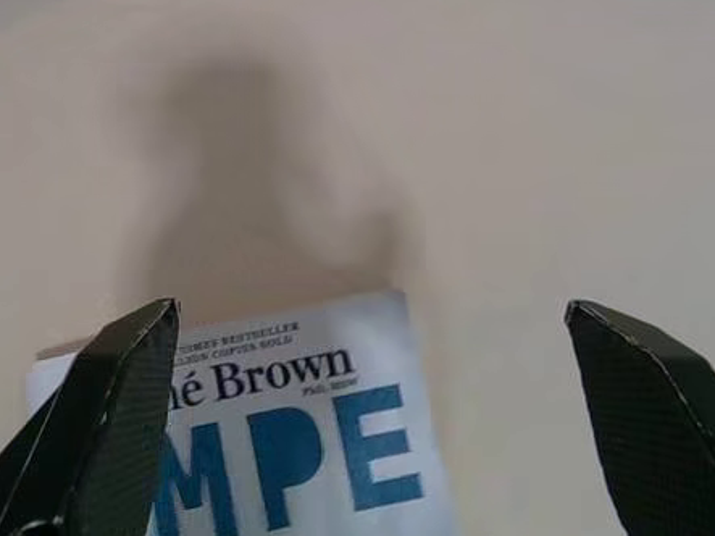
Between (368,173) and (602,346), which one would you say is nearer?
(602,346)

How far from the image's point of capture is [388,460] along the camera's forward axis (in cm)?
22.2

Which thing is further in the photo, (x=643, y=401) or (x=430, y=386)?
(x=430, y=386)

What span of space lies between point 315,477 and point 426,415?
0.043 metres

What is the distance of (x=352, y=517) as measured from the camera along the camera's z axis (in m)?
0.215

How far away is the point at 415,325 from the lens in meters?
0.240

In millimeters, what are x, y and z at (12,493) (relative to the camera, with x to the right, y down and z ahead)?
(-36, 23, 67)

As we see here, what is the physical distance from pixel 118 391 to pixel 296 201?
17.5 centimetres

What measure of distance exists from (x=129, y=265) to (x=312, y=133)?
86 millimetres

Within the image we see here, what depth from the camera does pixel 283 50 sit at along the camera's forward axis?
25.5 centimetres

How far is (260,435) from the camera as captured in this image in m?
0.217

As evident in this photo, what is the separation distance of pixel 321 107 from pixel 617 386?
0.184 metres

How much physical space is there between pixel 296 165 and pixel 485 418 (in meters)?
0.116

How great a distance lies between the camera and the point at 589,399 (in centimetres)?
10.6

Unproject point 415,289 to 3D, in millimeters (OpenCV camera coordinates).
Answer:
(21, 8, 245)

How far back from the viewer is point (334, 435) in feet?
0.726

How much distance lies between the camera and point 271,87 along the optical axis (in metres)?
0.253

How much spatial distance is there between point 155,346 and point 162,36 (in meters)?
0.191

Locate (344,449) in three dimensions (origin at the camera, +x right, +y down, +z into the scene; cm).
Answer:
(-0.5, 6.0, 22.1)

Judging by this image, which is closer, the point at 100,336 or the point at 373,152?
the point at 100,336

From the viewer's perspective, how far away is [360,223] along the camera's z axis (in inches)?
9.83
